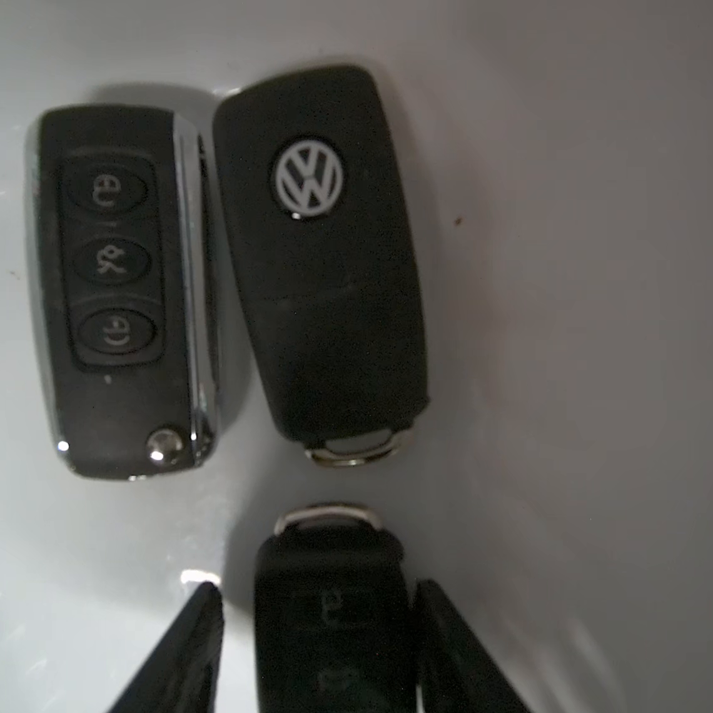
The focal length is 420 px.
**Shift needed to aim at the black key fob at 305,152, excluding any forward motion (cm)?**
0.0 to the right, 8.6 up

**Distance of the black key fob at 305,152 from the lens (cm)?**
7.4

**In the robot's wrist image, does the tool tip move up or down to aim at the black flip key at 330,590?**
up

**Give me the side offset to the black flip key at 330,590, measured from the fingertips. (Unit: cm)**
0.5 to the right

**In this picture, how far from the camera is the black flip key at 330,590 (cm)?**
7.7

